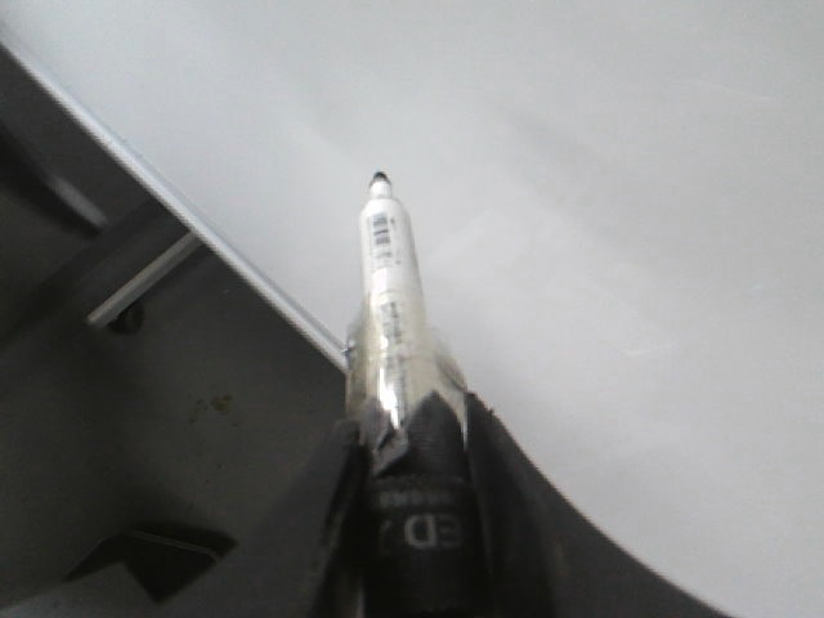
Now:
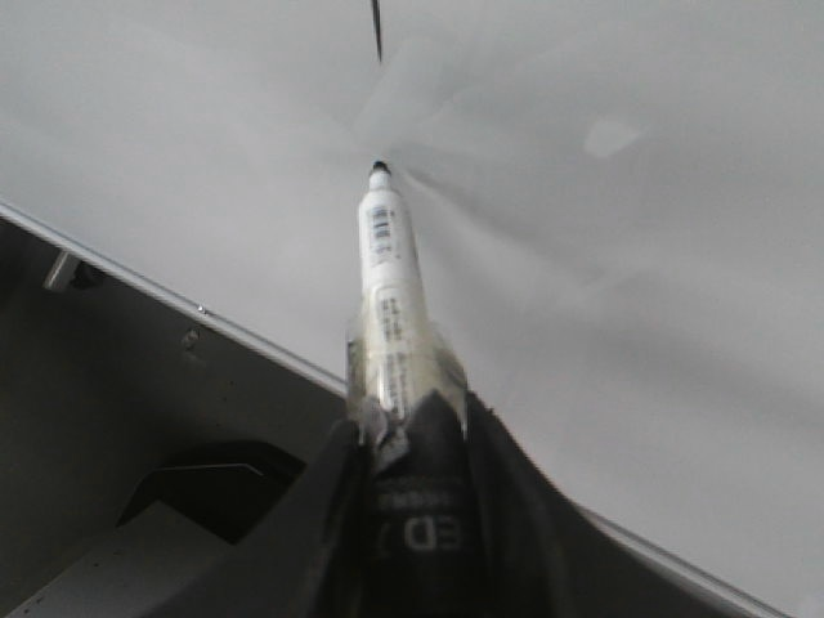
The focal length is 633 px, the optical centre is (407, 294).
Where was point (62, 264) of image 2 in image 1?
[111, 305]
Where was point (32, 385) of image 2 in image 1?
[26, 407]
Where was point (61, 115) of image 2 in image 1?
[330, 181]
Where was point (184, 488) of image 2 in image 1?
[146, 553]
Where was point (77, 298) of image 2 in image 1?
[106, 340]
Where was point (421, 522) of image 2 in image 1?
on the gripper
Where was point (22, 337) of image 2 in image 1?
[37, 359]
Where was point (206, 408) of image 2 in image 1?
[186, 483]
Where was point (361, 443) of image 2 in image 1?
on the gripper
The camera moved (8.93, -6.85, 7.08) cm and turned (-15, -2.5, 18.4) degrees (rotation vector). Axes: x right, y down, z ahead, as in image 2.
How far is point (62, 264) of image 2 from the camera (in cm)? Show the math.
In image 1: (111, 305)
Lens distortion: small
Without the rotation = (111, 305) rotated by (15, 2.5, -18.4) degrees = (133, 230)
Parallax in x = 133 - 62 = 71 px
Pixels from centre = 133 - 407 = -274 px
Depth = (focal length * move right - pixels from centre * move ahead) / parallax = (633 * 8.93 - (-274) * 7.08) / 71 = (5652.69 - (-1939.92)) / 71 = 7592.61 / 71 = 106.9 cm
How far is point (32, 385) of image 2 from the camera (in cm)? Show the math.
In image 1: (26, 407)
Lens distortion: small
Without the rotation = (26, 407) rotated by (15, 2.5, -18.4) degrees = (101, 346)
Parallax in x = 101 - 32 = 69 px
Pixels from centre = 101 - 407 = -306 px
Depth = (focal length * move right - pixels from centre * move ahead) / parallax = (633 * 8.93 - (-306) * 7.08) / 69 = (5652.69 - (-2166.48)) / 69 = 7819.17 / 69 = 113.3 cm
